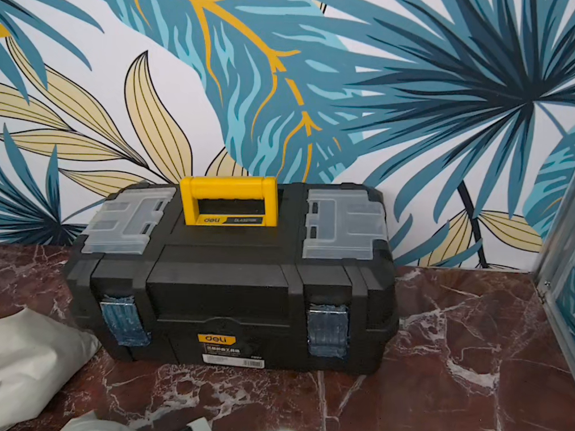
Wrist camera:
the spot at (315, 332) distance to camera = 44.8 centimeters
the spot at (546, 294) to the spot at (566, 135) depth separation = 10.7 centimeters
camera depth of the spot at (74, 108) = 60.7 centimeters
the spot at (0, 1) distance from viewpoint = 53.2 centimeters
